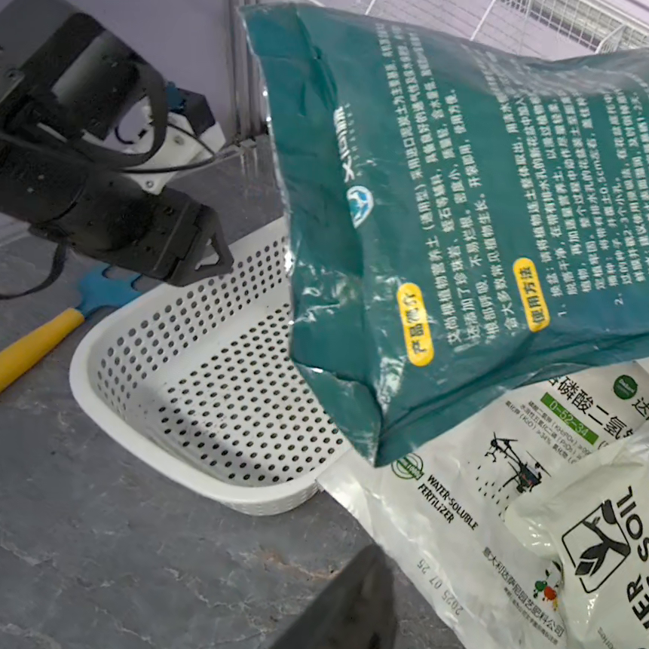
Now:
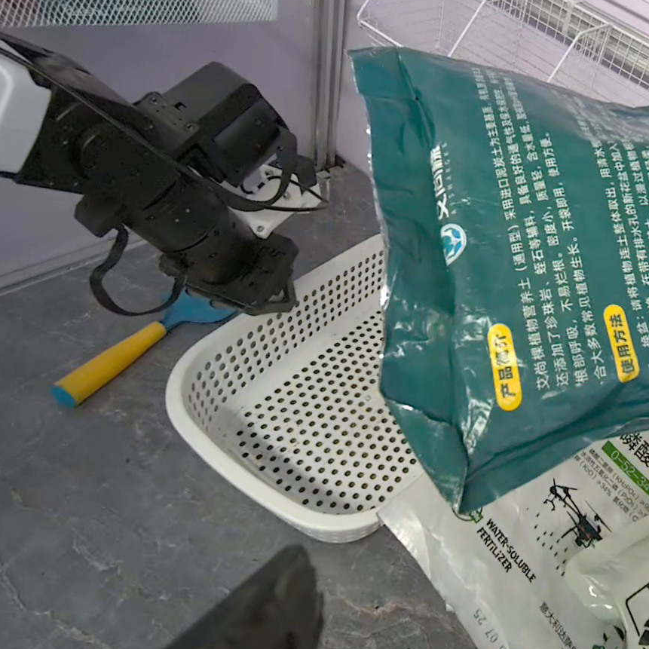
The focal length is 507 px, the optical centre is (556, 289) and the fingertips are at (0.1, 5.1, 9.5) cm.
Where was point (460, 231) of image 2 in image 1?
[366, 193]
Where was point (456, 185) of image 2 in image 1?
[361, 146]
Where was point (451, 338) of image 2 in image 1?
[362, 299]
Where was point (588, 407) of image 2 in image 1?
[502, 357]
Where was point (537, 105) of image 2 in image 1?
[443, 61]
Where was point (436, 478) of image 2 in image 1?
[351, 435]
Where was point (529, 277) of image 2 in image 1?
[437, 235]
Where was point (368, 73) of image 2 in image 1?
[262, 31]
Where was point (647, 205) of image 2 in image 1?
[555, 158]
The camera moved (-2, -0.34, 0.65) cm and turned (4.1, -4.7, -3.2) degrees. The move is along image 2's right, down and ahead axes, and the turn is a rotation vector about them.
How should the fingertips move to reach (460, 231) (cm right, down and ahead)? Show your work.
Match in image 1: (366, 193)
Lens distortion: small
With the camera's turn undone = (366, 193) rotated by (-4.1, 4.7, 3.2) degrees = (418, 223)
Disparity in x = 418 - 460 = -42 px
Pixels from centre = 418 - 556 = -138 px
Depth = (focal length * move right - pixels from centre * move ahead) / disparity = (507 * (-2) - (-138) * 0.65) / (-42) = (-1014 - (-89.7)) / (-42) = -924.3 / (-42) = 22.0 cm
Right of the camera ≈ -4.2 cm
Down from the camera ≈ -2.3 cm
Offset = (right, down, depth) - fingertips = (-4.2, -2.3, 22.0) - (0.1, 5.1, 9.5) = (-4.3, -7.4, 12.5) cm
Is that point where the fingertips would close? no
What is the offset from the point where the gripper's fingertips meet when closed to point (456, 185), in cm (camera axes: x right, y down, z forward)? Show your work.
Match in image 1: (361, 146)
Lens distortion: small
With the camera's turn undone = (361, 146) rotated by (-4.1, 4.7, 3.2) degrees = (417, 179)
Disparity in x = 417 - 456 = -39 px
Pixels from centre = 417 - 556 = -139 px
Depth = (focal length * move right - pixels from centre * move ahead) / disparity = (507 * (-2) - (-139) * 0.65) / (-39) = (-1014 - (-90.35)) / (-39) = -923.65 / (-39) = 23.7 cm
Right of the camera ≈ -4.7 cm
Down from the camera ≈ -4.5 cm
Offset = (right, down, depth) - fingertips = (-4.7, -4.5, 23.7) - (0.1, 5.1, 9.5) = (-4.8, -9.6, 14.2) cm
Is that point where the fingertips would close? no
